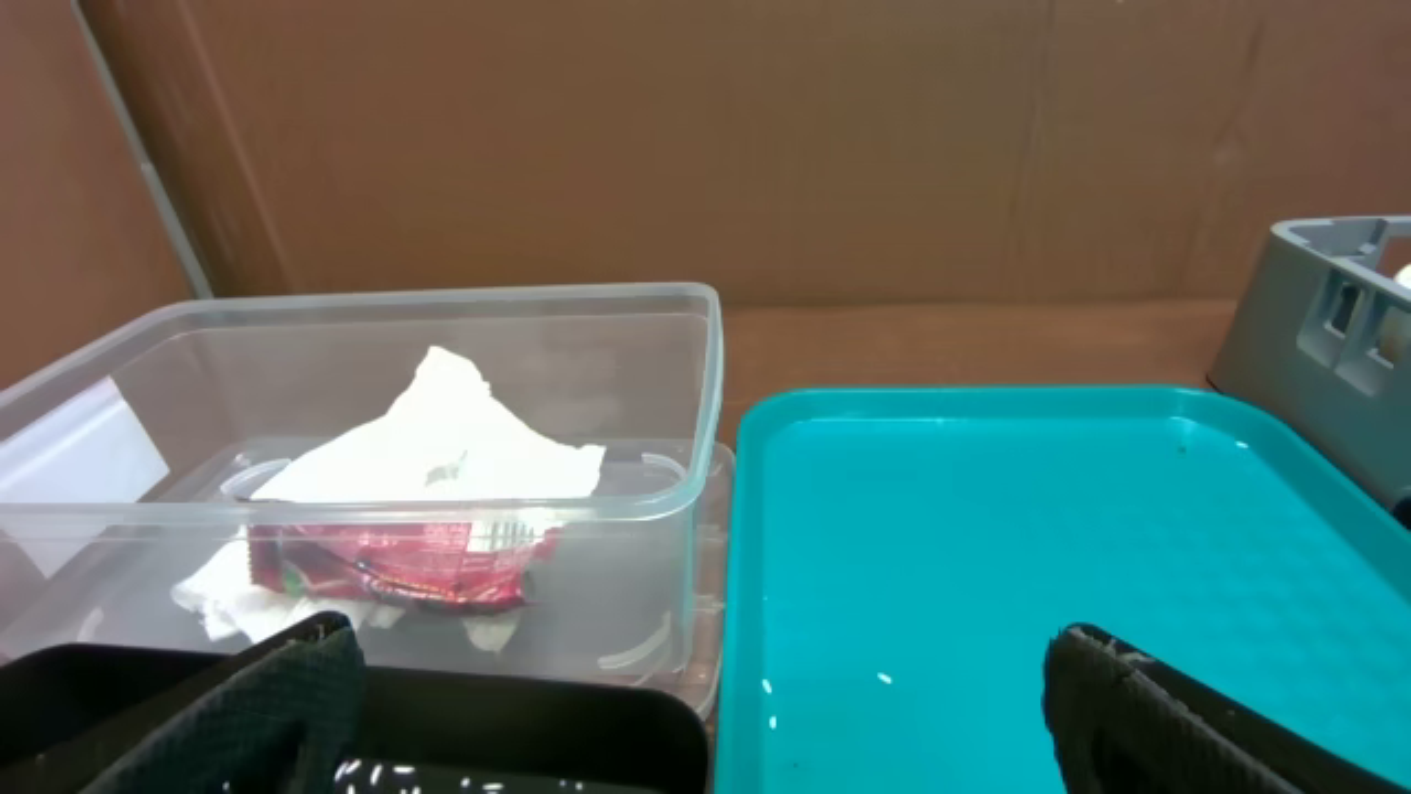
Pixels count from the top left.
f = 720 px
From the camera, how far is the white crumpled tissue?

360 mm

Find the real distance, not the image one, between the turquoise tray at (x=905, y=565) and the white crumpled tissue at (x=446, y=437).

233 mm

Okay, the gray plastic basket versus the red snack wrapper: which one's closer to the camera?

The red snack wrapper

